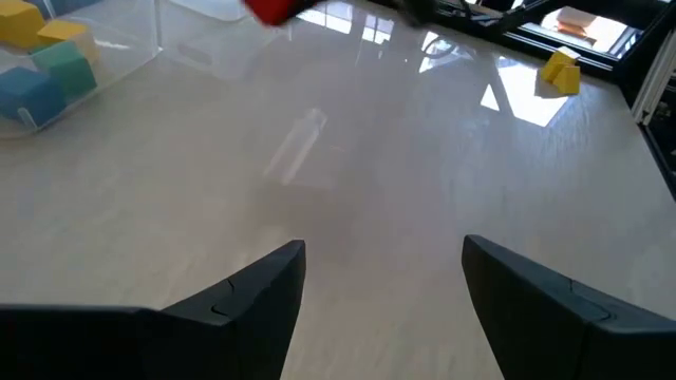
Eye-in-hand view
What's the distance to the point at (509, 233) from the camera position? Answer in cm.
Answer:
Roughly 29.6 centimetres.
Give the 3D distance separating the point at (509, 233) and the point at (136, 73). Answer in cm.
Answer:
Roughly 38.7 centimetres.
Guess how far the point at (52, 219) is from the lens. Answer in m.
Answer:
Roughly 0.226 metres.
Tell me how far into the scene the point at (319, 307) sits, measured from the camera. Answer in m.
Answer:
Roughly 0.222 metres.
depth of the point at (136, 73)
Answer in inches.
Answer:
Roughly 13.4 inches.
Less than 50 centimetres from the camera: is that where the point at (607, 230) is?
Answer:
Yes.
